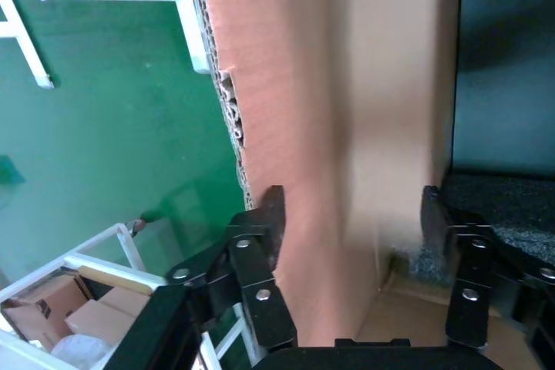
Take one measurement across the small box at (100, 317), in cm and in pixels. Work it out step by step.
True size ≈ 11.4 cm
Edges: (93, 336), (105, 305)
Size in the image = √((105 - 93)² + (336 - 305)²) = 33 px
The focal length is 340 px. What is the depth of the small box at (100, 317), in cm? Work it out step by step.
Depth = focal length × true size / size in the image = 340 × 11.4 / 33 = 117.5 cm
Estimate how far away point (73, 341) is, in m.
1.108
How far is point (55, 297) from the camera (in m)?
1.327
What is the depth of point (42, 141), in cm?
199.2
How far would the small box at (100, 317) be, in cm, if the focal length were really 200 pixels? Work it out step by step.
Depth = focal length × true size / size in the image = 200 × 11.4 / 33 = 69.1 cm
